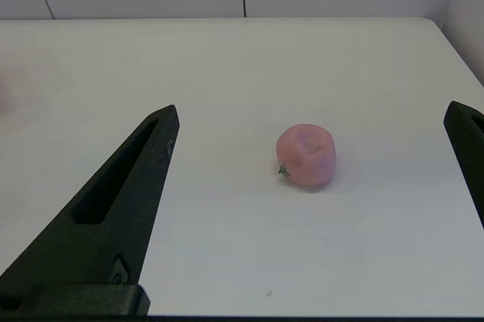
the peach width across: 0.063 m
